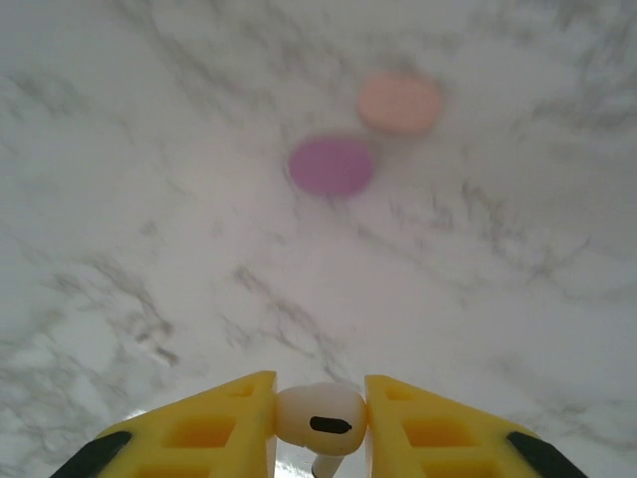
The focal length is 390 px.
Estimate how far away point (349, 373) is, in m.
0.279
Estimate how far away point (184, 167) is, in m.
0.313
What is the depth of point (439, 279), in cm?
28.1
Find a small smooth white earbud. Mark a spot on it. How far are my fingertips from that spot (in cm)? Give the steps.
Where the fingertips would meet: pixel (324, 386), depth ≈ 9.4 cm
Small smooth white earbud: pixel (318, 420), depth ≈ 8.2 cm
Ahead = object depth − fingertip depth = 8.2 − 9.4 = -1.2 cm
Right of the fingertips ≈ -0.1 cm
Down from the fingertips ≈ 0.3 cm
Total distance = √(ahead² + right² + down²) = √((-1.2)² + (-0.1)² + 0.3²) = 1.2 cm
